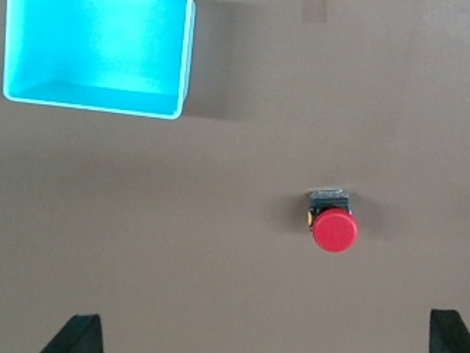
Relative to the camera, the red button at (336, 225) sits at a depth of 0.474 m.
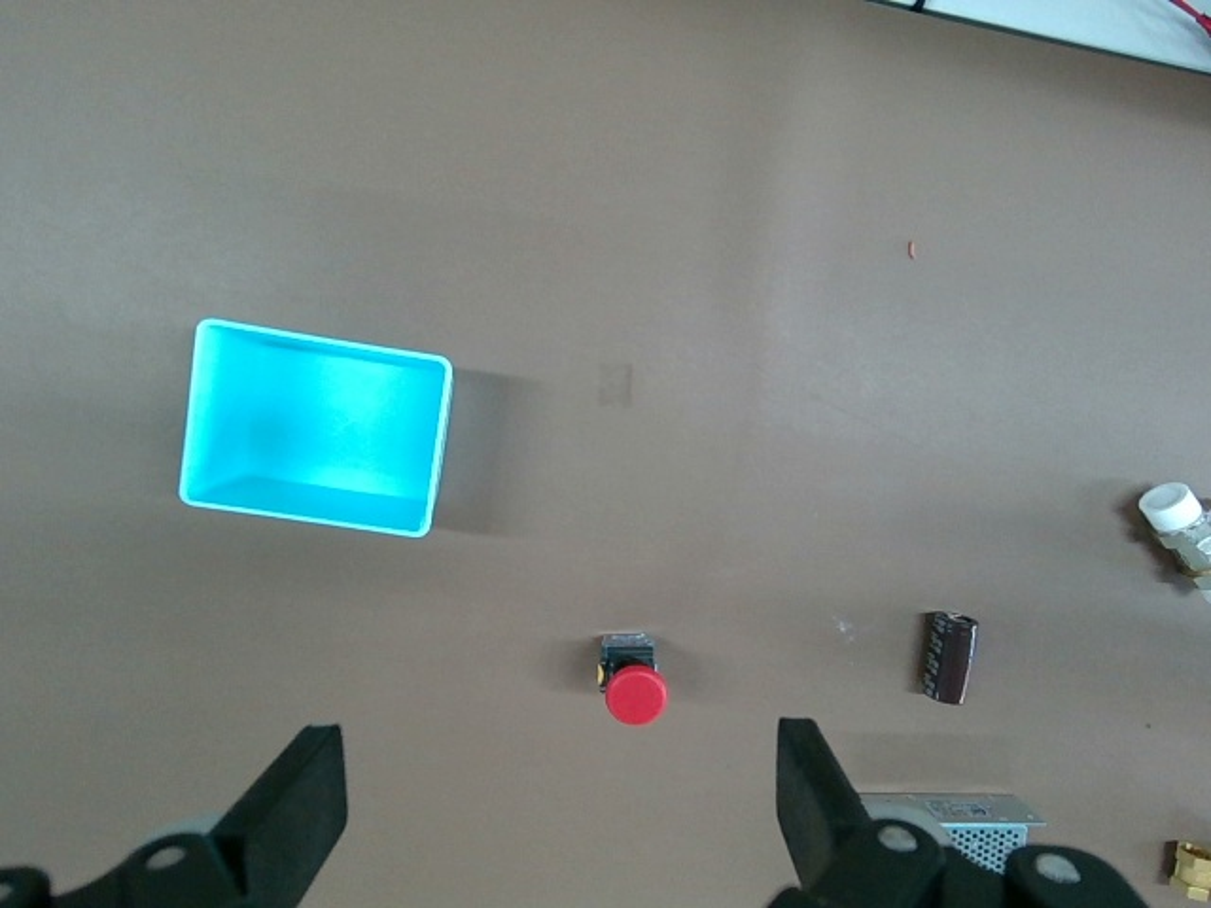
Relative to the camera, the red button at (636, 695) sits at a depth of 0.456 m.
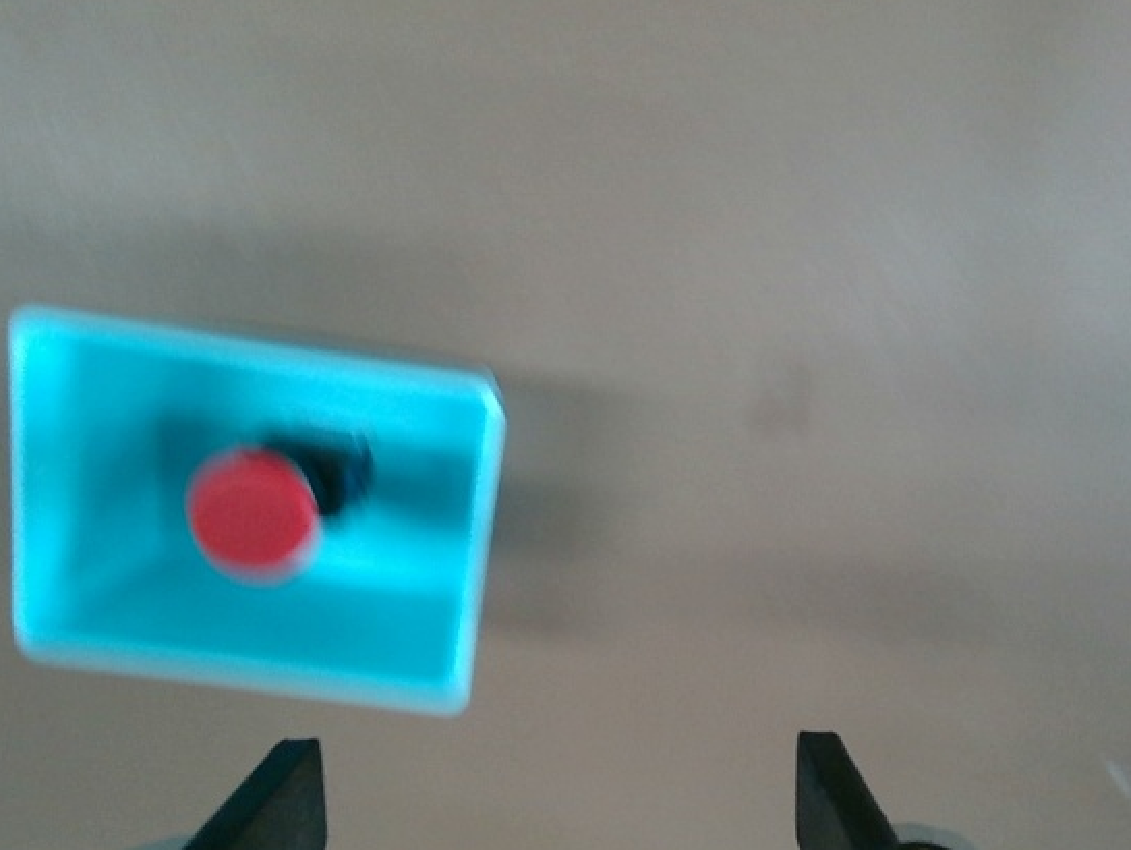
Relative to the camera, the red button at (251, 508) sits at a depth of 0.237 m.
